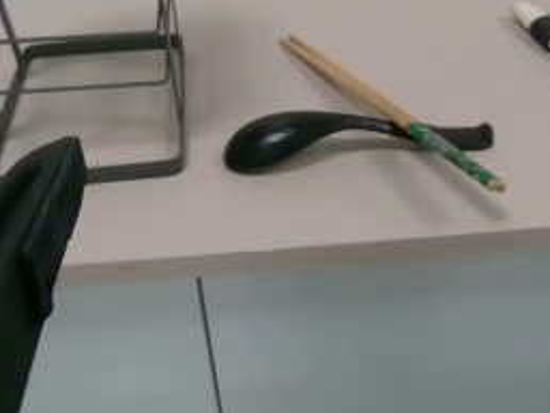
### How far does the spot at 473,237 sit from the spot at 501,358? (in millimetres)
Approximately 138 mm

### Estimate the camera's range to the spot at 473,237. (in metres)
Approximately 0.371 m

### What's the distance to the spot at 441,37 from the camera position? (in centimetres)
Approximately 52.7 cm

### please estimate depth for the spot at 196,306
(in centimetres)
Approximately 40.3 cm

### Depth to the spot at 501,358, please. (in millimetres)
Approximately 468 mm

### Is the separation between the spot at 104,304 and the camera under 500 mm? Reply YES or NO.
YES

